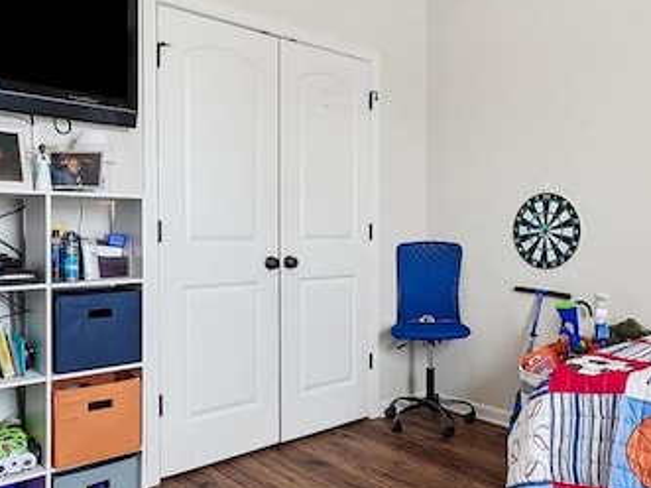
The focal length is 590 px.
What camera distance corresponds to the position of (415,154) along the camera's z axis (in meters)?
3.92

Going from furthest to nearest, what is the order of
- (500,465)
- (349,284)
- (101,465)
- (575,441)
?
(349,284), (500,465), (101,465), (575,441)

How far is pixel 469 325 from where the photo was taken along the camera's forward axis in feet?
12.1

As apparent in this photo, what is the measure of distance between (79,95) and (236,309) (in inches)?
48.1

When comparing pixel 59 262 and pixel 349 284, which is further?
pixel 349 284

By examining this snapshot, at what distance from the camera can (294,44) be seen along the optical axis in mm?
3280

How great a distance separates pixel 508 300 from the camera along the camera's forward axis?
11.3 ft

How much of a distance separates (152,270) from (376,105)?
171cm

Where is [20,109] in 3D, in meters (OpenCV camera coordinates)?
(-1.13, -0.51, 2.37)

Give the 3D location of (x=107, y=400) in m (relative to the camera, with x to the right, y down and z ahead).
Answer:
(-0.78, 0.57, 2.28)

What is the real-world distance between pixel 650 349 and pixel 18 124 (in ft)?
8.63

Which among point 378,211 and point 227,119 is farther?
point 378,211

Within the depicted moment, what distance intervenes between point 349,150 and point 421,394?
66.1 inches

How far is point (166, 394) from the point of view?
286 cm

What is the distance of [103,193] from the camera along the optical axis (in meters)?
2.30

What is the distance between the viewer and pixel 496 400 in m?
3.52

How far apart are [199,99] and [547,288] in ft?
6.91

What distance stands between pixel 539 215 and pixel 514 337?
74 cm

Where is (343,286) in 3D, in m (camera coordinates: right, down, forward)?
(0.12, 0.25, 3.55)

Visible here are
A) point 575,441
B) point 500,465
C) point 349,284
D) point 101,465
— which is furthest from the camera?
point 349,284

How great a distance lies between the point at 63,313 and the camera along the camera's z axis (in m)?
2.20

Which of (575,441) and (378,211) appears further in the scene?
(378,211)

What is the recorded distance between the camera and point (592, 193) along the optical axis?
9.89 ft
